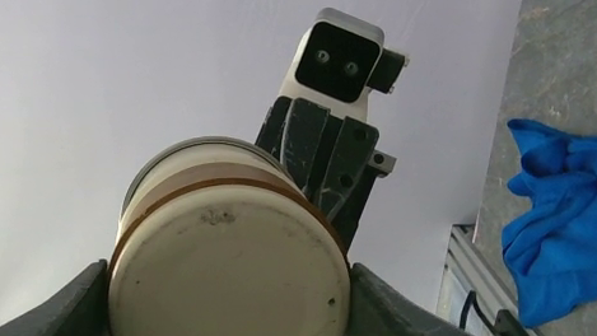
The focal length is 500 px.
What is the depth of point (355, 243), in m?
0.843
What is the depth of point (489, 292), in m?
0.671
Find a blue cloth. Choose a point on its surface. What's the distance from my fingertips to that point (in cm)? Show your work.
Where the fingertips would meet: pixel (230, 276), depth ≈ 14.9 cm
Blue cloth: pixel (583, 181), depth ≈ 45.6 cm
Forward = object depth - fingertip depth = 45.6 - 14.9 = 30.7 cm
Right of the fingertips ≈ 32.4 cm
Down from the fingertips ≈ -5.3 cm
Total distance = sqrt(forward^2 + right^2 + down^2) = sqrt(30.7^2 + 32.4^2 + (-5.3)^2) = 44.9 cm
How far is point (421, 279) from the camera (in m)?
0.866
